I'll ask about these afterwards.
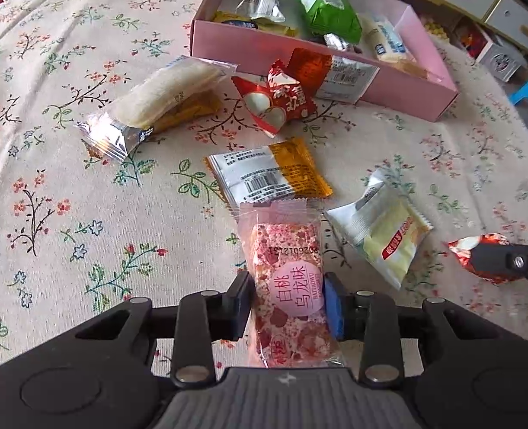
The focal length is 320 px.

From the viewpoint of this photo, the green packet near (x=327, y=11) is 10.7 in away.
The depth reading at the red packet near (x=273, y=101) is 8.2 in.
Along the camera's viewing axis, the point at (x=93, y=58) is 9.3 in out.
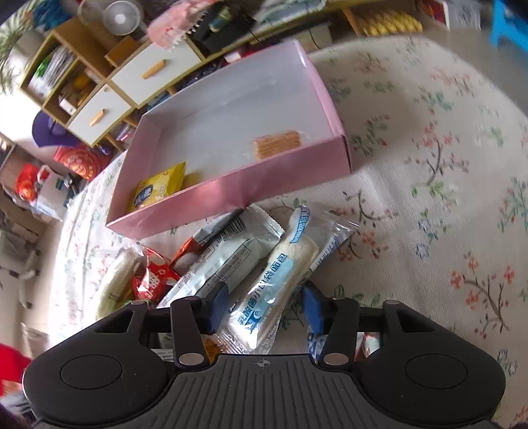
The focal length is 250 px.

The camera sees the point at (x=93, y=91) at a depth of 30.6 in.
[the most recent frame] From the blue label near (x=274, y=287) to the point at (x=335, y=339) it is 2.5 in.
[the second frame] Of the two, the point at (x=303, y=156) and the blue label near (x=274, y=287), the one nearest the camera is the blue label near (x=274, y=287).
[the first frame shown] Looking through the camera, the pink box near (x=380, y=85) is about 10.1 in away.
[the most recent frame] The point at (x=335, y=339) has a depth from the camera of 2.6 in.
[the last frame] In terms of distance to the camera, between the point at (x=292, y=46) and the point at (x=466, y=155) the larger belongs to the point at (x=292, y=46).
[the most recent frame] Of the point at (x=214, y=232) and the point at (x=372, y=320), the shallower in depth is the point at (x=372, y=320).
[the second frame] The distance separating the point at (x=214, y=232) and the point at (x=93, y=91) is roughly 44.3 in.
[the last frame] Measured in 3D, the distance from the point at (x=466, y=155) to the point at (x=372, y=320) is 6.5 in.
